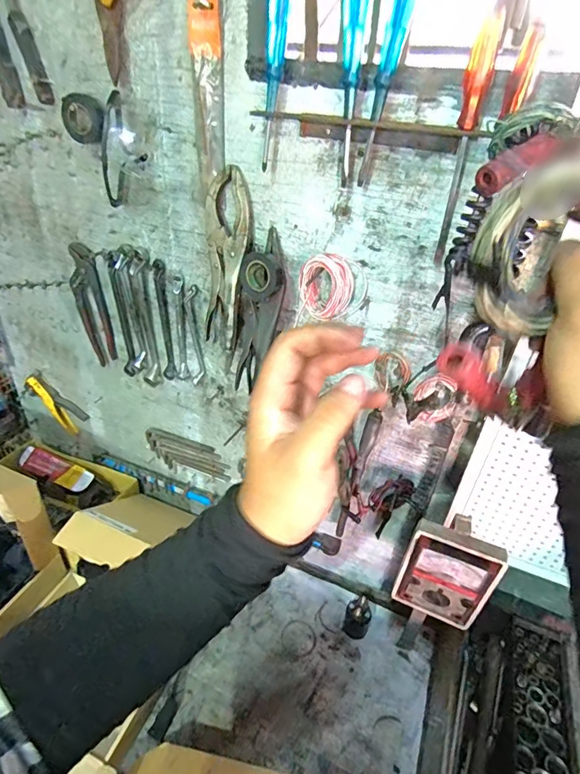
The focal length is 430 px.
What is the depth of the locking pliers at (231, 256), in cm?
62.7
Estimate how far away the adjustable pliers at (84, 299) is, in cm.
82.6
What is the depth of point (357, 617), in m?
0.837
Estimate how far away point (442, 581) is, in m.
0.616
